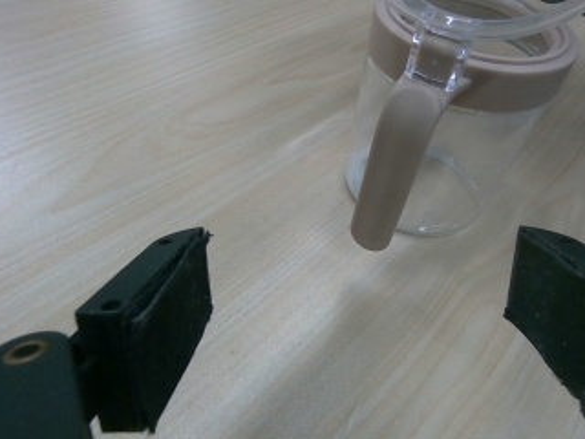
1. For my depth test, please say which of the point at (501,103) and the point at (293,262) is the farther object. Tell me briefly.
The point at (293,262), by depth.
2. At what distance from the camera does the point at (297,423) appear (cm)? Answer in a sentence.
That's 13.9 centimetres.
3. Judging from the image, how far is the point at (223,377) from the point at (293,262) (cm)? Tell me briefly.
Roughly 5.8 centimetres in a straight line.
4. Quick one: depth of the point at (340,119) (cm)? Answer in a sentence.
The depth is 25.7 centimetres.
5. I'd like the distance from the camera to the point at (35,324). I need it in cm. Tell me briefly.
16.1 centimetres from the camera.
